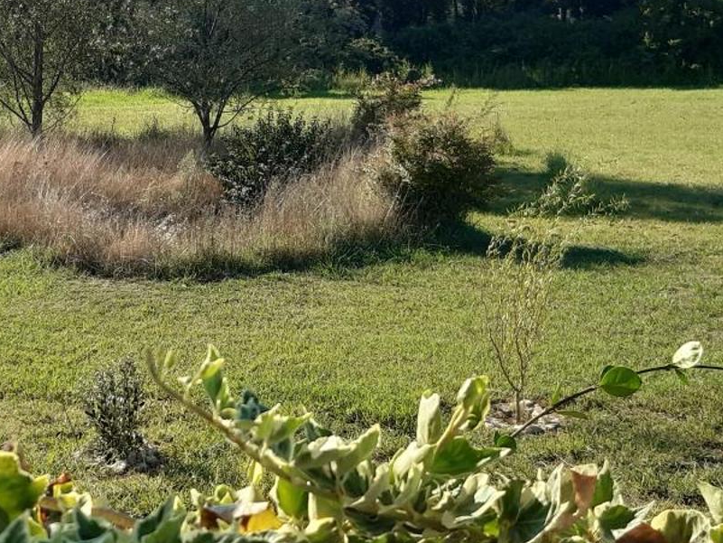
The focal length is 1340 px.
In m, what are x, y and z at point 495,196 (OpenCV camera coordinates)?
(1.15, -0.65, 11.73)

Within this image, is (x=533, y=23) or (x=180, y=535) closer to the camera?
(x=180, y=535)

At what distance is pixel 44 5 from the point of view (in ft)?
54.9

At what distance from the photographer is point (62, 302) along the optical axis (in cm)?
844

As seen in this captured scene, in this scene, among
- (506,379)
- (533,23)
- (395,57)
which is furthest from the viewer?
(533,23)

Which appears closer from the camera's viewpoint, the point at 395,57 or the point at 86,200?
the point at 86,200

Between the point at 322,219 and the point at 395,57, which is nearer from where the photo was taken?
the point at 322,219

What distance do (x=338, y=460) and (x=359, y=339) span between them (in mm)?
6493

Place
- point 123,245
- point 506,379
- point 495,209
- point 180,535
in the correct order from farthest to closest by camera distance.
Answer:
1. point 495,209
2. point 123,245
3. point 506,379
4. point 180,535

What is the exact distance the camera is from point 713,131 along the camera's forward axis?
20.6 metres

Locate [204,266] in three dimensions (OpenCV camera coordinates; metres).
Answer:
(-1.12, -0.03, 9.44)

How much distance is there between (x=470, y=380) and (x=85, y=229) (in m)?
9.07

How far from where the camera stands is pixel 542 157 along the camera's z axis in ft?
57.0

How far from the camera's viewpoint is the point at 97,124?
1976 cm

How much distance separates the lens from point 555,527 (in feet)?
3.37

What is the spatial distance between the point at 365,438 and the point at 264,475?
0.79ft

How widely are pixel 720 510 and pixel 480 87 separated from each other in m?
32.3

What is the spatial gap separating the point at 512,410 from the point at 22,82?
12.6 meters

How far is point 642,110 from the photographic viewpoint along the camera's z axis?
81.3ft

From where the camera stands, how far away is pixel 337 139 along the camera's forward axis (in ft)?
48.7

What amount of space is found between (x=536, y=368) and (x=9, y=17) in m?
11.8

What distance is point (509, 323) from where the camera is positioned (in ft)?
23.9

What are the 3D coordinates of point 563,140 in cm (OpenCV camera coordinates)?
(293, -192, 1983)
